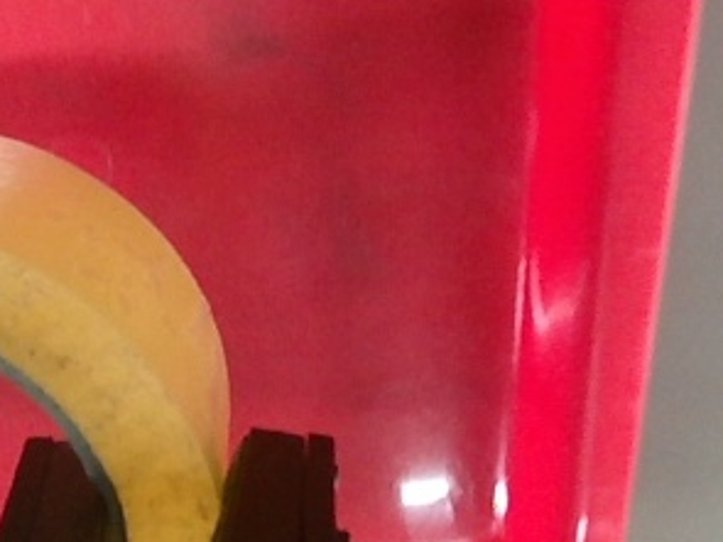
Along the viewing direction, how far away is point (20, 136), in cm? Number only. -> 21.4
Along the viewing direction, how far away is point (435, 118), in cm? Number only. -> 22.3
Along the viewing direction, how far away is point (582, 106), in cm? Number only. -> 21.1
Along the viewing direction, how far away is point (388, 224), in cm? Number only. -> 23.8
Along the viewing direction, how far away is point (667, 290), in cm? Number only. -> 25.9
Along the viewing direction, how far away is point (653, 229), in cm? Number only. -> 21.4
